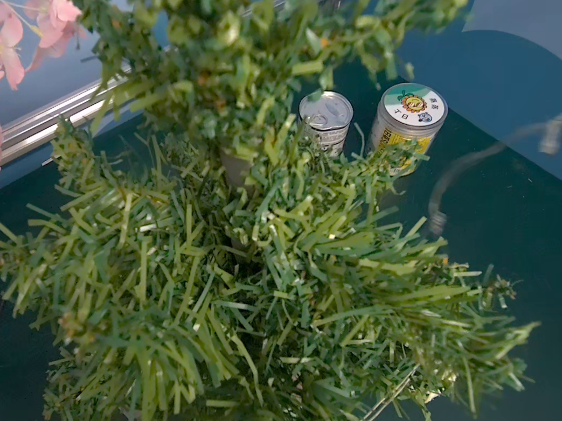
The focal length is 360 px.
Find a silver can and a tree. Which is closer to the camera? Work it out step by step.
Silver can: pixel (413, 107), depth ≈ 47.4 cm
Tree: pixel (247, 314), depth ≈ 11.8 cm
Compare the depths: 11.8 < 47.4
Closer: tree
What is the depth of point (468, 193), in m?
0.502
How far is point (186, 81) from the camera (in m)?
0.077
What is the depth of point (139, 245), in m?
0.114
